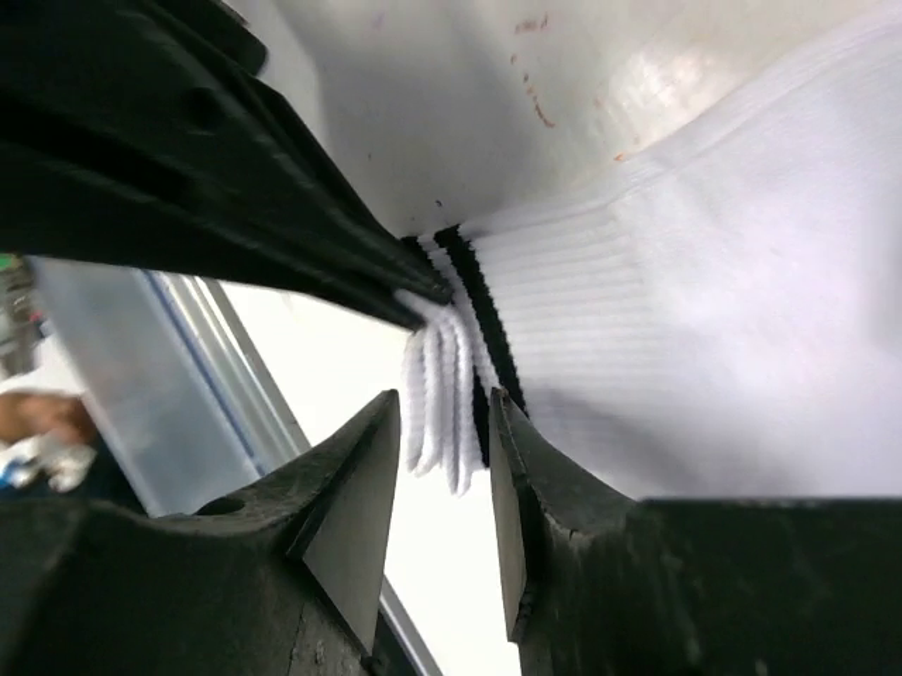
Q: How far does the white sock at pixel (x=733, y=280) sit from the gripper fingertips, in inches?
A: 3.0 inches
